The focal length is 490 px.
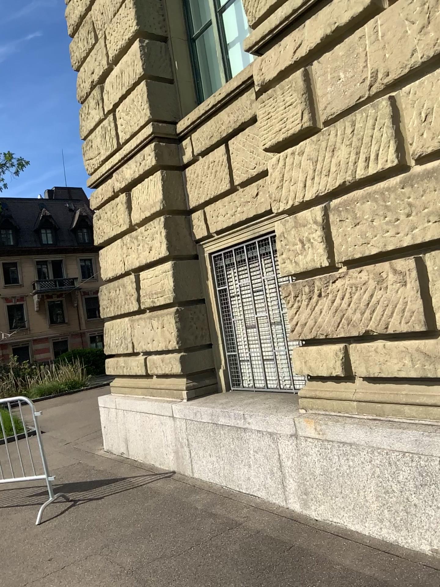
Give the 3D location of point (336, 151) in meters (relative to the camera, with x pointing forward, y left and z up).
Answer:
(3.34, -0.80, 0.93)

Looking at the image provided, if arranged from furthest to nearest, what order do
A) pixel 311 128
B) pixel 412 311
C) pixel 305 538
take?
pixel 311 128, pixel 305 538, pixel 412 311

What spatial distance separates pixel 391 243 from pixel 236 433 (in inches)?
84.6

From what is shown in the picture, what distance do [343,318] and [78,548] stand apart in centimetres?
255

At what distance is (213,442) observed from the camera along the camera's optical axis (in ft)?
14.7

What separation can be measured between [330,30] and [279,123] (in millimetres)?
715

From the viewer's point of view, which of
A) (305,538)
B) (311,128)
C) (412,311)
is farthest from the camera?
(311,128)

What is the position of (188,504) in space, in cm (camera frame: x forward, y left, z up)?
(402, 26, -179)

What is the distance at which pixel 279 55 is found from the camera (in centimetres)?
370

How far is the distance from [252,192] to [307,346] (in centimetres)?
170

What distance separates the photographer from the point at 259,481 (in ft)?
12.9

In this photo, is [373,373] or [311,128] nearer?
[373,373]

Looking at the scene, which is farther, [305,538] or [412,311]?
[305,538]

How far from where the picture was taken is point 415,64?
9.39 ft

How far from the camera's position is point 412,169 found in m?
2.88

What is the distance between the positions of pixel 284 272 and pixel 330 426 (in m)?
1.16

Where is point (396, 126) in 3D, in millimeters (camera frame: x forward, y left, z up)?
(2965, -1076, 975)

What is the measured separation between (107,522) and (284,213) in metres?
2.84

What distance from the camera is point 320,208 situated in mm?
3498

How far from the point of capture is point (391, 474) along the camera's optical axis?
298 centimetres

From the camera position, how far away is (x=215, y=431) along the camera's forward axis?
4445mm

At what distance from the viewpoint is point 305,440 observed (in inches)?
140
